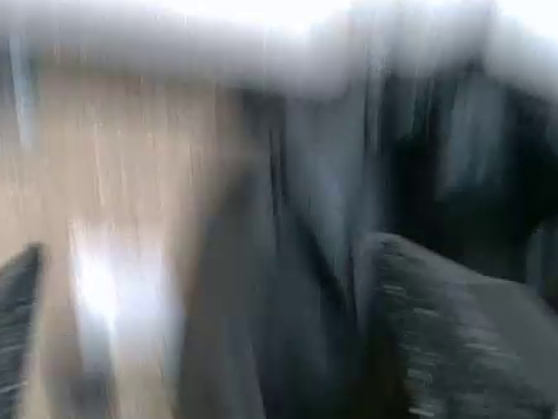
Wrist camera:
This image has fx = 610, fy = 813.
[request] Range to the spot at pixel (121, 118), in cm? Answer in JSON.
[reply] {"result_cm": 54.2}
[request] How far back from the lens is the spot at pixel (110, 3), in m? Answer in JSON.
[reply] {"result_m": 0.540}
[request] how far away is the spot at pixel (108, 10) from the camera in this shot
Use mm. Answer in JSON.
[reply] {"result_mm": 544}
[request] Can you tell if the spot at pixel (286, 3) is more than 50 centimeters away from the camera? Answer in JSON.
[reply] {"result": true}
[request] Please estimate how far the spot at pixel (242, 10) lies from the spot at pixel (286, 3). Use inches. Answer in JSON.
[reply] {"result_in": 1.6}
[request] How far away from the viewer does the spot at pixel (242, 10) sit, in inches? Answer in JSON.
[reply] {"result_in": 23.0}
